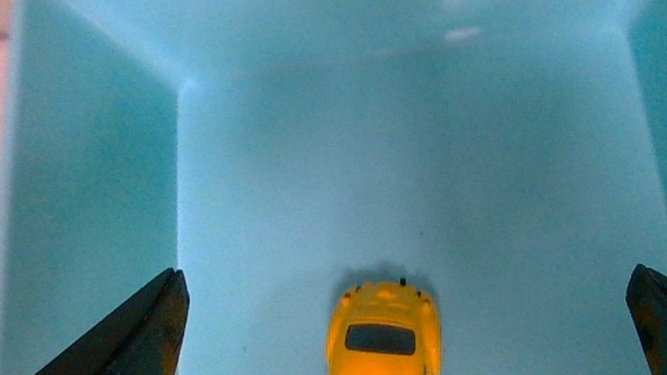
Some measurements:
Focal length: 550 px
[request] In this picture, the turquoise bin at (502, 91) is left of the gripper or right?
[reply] Right.
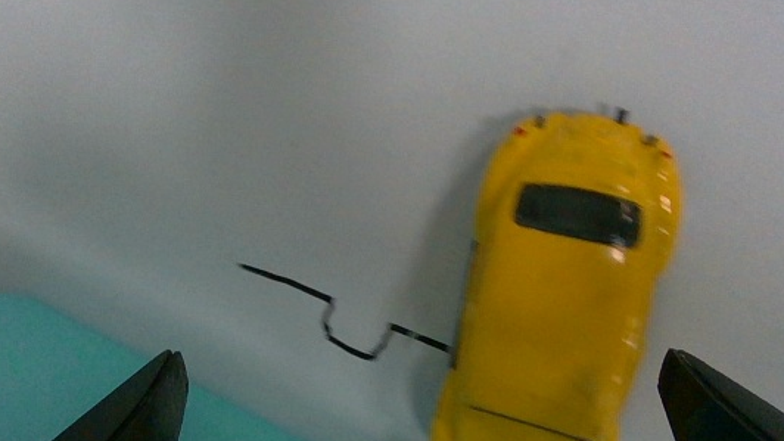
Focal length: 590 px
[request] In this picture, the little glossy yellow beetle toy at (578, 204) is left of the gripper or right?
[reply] Right.
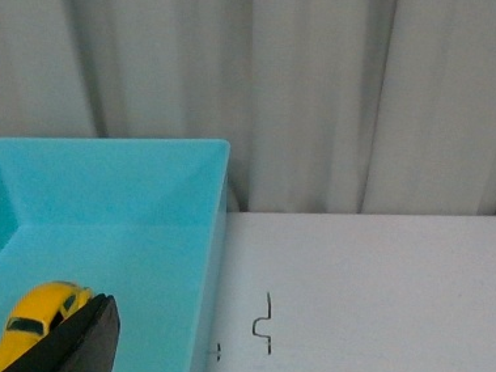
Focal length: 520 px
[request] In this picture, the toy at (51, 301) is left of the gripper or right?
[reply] Left.
